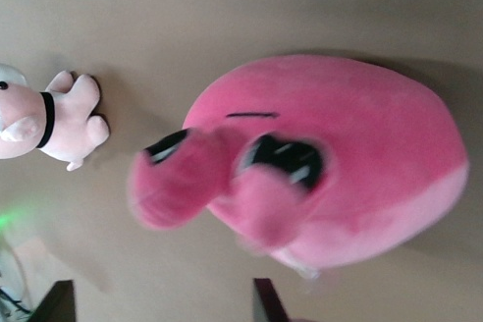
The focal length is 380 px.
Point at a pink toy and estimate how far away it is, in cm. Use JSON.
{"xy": [327, 157], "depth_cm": 16.8}
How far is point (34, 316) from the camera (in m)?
0.124
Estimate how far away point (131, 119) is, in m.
0.486
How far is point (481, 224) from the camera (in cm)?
27.6
